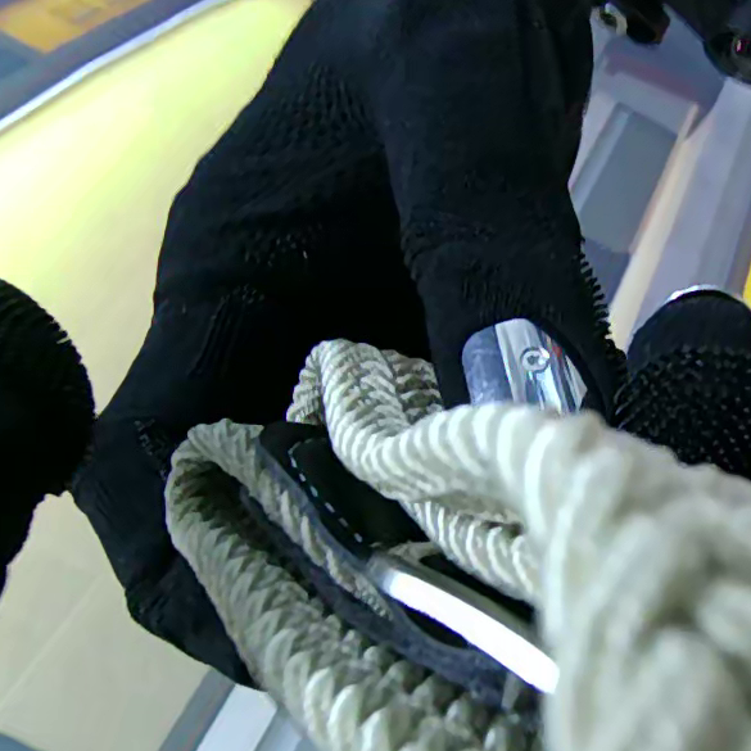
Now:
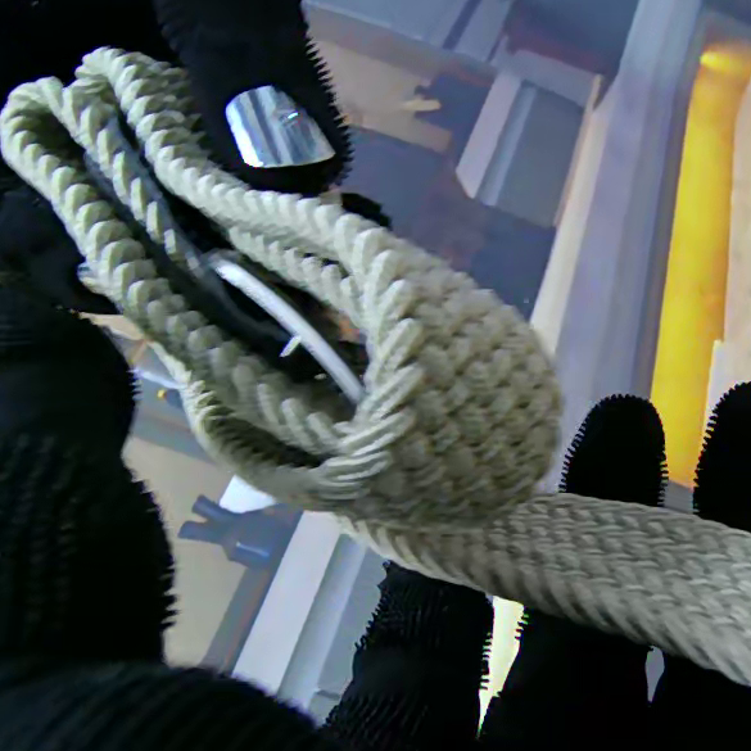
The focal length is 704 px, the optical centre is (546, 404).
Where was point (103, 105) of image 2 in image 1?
moved
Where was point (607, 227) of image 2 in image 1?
[683, 259]
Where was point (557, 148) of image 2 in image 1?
[643, 174]
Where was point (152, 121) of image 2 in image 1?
moved
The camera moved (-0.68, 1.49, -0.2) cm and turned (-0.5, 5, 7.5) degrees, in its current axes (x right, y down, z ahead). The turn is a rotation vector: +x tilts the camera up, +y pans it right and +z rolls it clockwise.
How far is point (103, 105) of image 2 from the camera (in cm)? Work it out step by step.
In image 1: it moved, so can't triangulate
Estimated depth ~ 11.2 cm
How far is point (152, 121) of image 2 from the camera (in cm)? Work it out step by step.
In image 1: it moved, so can't triangulate
Estimated depth ~ 11.0 cm
